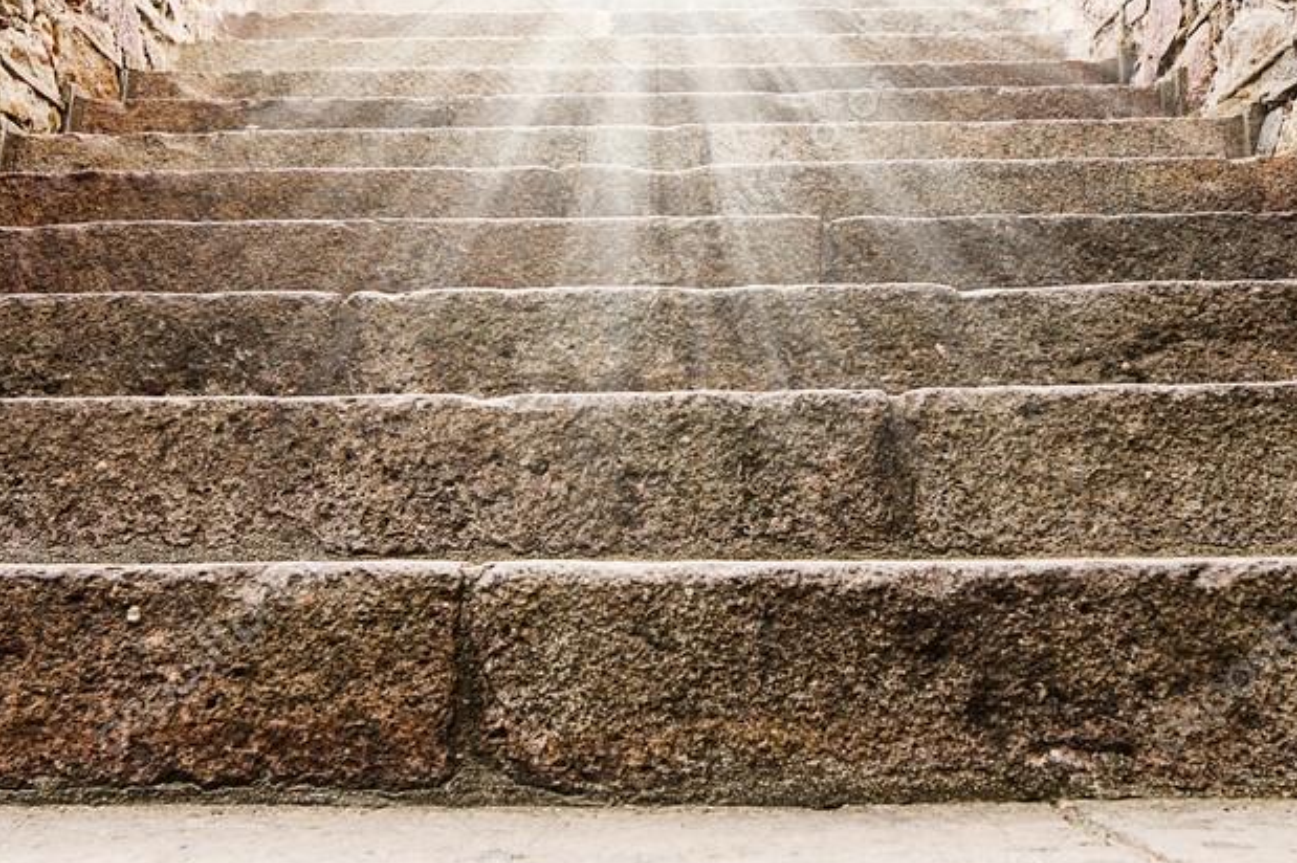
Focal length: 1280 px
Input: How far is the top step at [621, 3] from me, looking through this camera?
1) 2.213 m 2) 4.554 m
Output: 2
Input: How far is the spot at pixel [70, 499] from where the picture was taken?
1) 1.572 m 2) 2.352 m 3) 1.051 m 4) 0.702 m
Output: 1
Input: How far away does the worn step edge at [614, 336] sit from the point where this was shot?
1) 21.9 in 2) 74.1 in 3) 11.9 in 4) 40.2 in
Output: 2
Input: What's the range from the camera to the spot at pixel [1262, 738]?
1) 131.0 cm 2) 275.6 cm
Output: 1
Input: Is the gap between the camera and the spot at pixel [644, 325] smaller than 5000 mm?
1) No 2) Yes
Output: 2
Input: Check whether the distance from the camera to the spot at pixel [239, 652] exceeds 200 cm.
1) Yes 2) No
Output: 2
